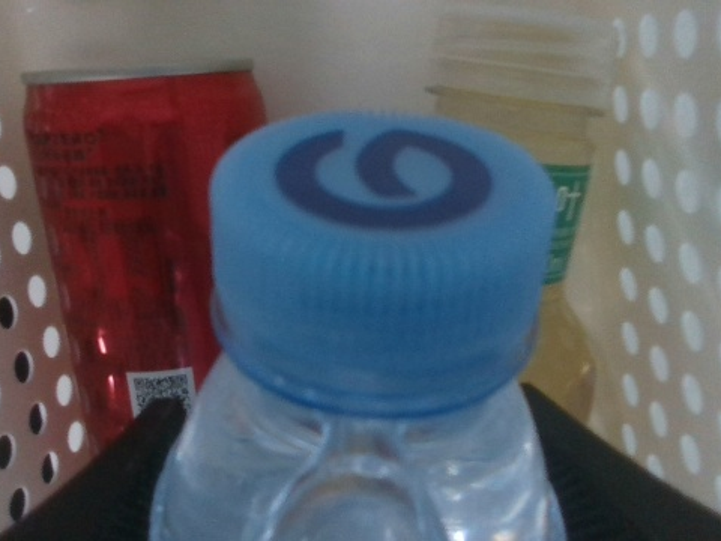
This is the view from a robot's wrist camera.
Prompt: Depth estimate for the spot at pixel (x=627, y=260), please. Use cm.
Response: Approx. 21.9 cm

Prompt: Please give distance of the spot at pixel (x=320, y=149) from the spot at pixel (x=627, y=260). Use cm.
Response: Approx. 10.5 cm

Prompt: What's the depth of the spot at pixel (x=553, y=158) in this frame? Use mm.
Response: Approx. 210 mm

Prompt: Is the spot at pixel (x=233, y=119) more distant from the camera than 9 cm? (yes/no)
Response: Yes

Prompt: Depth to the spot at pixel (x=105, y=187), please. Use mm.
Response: Approx. 180 mm

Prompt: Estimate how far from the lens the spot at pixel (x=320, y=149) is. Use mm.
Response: Approx. 183 mm

